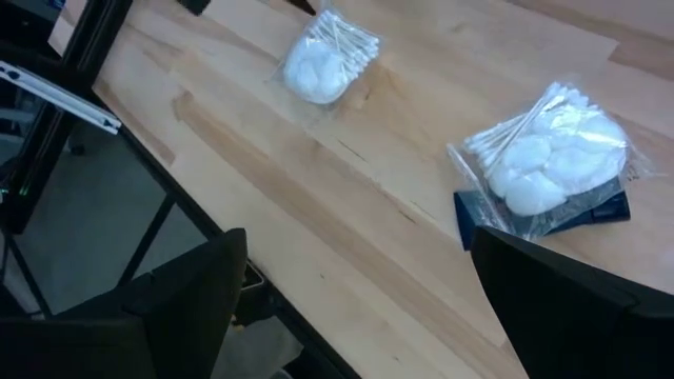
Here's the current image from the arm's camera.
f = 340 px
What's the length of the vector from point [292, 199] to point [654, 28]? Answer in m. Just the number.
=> 0.301
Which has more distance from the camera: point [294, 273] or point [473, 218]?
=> point [294, 273]
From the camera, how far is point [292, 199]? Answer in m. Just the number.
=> 0.340
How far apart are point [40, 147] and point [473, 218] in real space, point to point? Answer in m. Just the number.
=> 0.650
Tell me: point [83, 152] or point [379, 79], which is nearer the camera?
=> point [379, 79]
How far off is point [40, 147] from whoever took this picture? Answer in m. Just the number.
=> 0.546
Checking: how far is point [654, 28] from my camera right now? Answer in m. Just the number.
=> 0.226
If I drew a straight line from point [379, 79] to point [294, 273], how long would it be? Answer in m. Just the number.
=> 0.197
